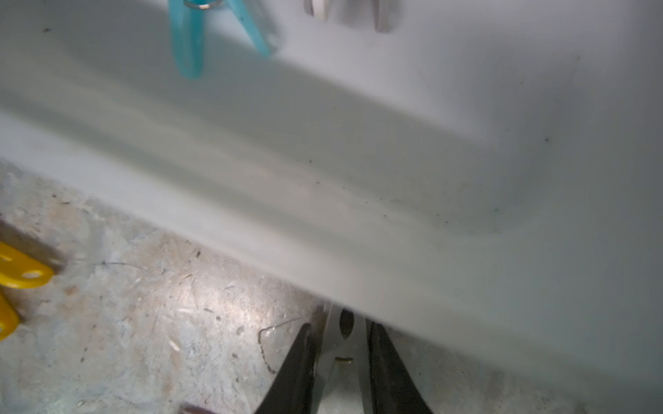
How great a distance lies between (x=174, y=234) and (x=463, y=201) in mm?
120

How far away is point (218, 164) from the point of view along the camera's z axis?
3.73 inches

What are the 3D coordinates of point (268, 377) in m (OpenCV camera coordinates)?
(-0.029, 0.068, 0.099)

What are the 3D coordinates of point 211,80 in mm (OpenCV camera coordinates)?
(-49, -46, 91)

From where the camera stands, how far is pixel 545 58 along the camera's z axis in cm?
9.6

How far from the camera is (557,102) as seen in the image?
9.7cm

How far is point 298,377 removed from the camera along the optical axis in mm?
68

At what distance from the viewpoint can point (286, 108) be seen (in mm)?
93

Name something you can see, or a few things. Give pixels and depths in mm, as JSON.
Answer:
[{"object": "grey clothespin", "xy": [344, 346], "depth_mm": 93}]

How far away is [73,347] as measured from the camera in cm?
9.5

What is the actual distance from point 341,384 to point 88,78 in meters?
0.152

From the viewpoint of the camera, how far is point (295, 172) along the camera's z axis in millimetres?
94

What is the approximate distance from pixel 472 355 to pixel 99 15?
19.8 cm

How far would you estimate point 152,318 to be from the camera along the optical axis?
0.096 metres

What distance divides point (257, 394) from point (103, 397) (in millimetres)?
63
